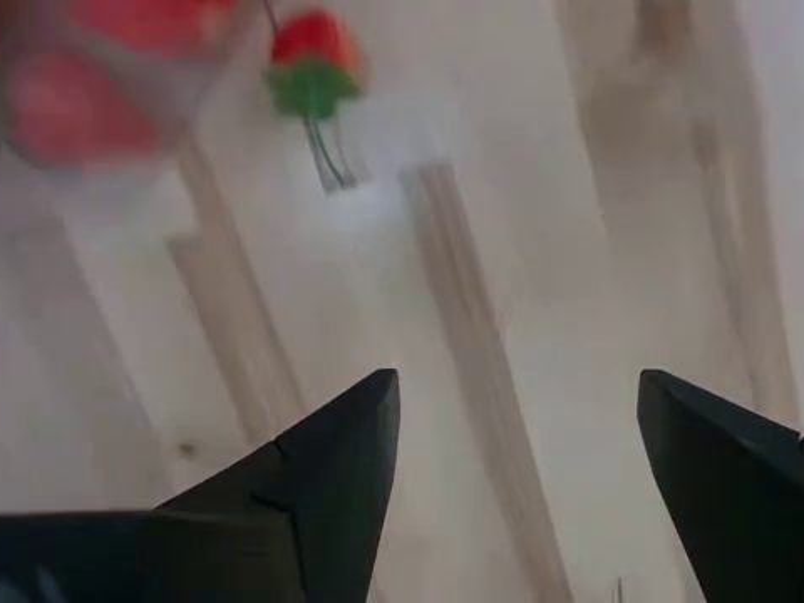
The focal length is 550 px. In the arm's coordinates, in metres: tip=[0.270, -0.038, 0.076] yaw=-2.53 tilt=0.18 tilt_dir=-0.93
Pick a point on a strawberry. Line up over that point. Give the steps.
Strawberry: pixel (79, 126)
Spot straight below the gripper: (514, 307)
Gap right in the image ≈ -0.141 m
Gap up in the image ≈ 0.060 m
Image right, in the arm's axes = (cos(yaw), sin(yaw)) = (cos(-2.53), sin(-2.53)) = (-0.819, -0.574)
Image up, in the arm's axes = (-sin(yaw), cos(yaw)) = (0.574, -0.819)
Move = gap right × image right + gap up × image up = -0.141 × (-0.819, -0.574) + 0.060 × (0.574, -0.819) = (0.150, 0.032) m
Target = tip + move = (0.270, -0.038) + (0.150, 0.032) = (0.420, -0.006) m
Length of the move = √(0.150² + 0.032²) = 0.153 m
Already lined up (within 0.02 m)? 0.153 ≥ 0.02, so no
